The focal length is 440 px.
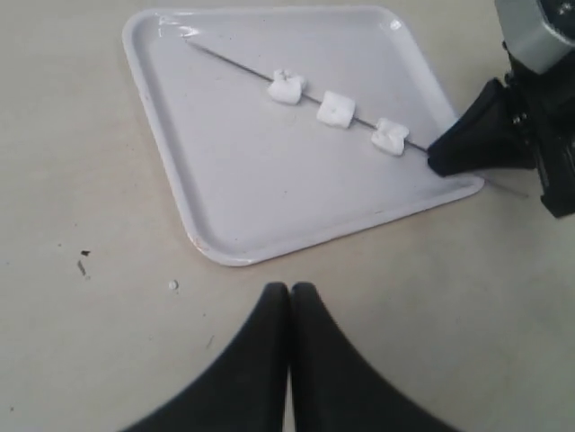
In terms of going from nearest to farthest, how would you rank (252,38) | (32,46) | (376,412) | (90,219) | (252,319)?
(376,412), (252,319), (90,219), (32,46), (252,38)

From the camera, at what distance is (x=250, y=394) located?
0.068 metres

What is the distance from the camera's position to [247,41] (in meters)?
0.354

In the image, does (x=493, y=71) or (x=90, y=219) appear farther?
(x=493, y=71)

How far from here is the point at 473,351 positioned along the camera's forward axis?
1.020ft

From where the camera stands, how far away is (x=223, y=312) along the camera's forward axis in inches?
10.24

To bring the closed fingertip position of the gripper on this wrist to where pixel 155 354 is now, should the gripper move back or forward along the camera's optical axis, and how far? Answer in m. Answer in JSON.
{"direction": "forward", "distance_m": 0.119}

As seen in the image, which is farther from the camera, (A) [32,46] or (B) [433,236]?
(B) [433,236]

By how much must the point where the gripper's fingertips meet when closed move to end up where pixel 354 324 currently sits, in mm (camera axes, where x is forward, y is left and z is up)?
(167, -42, -51)

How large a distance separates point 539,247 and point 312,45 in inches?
10.17

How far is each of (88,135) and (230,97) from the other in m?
0.101

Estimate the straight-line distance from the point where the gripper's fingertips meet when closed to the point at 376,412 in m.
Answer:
0.057

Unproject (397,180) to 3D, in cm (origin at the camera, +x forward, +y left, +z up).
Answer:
(35.0, -8.8, 1.3)

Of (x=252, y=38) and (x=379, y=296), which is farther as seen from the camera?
(x=252, y=38)

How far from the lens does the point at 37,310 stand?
22.7cm

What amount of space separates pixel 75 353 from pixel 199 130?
0.154 meters

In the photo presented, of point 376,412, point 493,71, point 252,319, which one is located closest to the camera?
point 376,412

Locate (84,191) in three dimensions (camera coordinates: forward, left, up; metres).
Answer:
(0.261, 0.119, 0.003)

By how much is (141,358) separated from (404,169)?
0.776 feet

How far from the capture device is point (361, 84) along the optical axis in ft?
1.252

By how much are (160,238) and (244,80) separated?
140mm

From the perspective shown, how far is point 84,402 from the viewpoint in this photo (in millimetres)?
218

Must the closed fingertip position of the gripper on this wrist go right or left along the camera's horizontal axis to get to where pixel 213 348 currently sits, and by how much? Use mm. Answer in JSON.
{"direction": "left", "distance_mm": 43}

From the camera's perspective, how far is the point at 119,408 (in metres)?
0.222

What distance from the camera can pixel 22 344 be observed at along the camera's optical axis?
21.9cm

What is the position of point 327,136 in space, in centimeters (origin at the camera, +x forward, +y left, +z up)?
(34.2, -3.2, 4.6)

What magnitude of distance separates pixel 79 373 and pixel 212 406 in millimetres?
192
